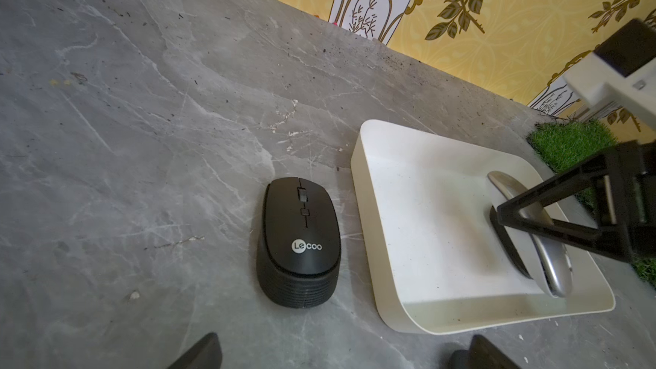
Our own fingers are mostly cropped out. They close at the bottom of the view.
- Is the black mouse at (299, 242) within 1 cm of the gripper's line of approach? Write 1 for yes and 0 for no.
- 0
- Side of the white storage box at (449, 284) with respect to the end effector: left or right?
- From what I can see, right.
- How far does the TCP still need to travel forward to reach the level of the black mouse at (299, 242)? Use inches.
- About 3.0 in.
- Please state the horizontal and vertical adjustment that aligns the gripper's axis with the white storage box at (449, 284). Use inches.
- Go 4.1 in to the right and 3.2 in down.
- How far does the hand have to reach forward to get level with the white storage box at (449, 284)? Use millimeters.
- It's 119 mm.
